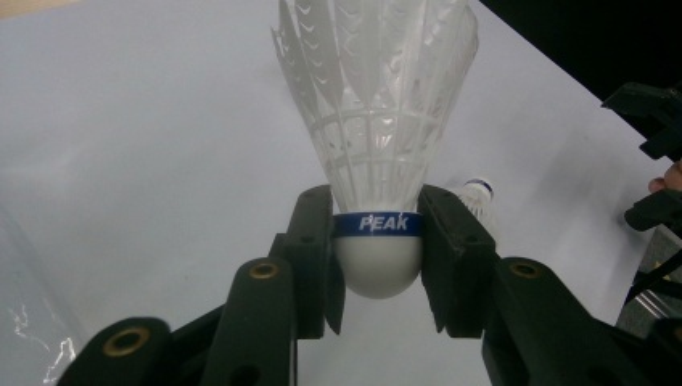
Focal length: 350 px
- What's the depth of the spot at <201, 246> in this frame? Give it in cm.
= 22.9
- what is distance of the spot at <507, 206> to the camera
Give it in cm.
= 32.1
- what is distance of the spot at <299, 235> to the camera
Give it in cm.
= 7.9
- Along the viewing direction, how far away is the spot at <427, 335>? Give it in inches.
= 9.6
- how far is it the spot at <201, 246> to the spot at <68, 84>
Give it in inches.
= 6.2
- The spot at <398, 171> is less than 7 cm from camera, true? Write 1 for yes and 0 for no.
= 0
